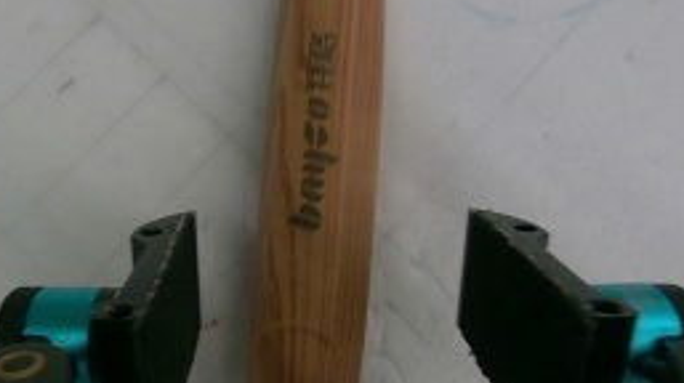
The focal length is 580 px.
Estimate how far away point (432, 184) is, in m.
0.128
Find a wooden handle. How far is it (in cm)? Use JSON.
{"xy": [323, 113], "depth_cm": 10.8}
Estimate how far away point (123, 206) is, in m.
0.121
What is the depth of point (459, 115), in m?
0.130
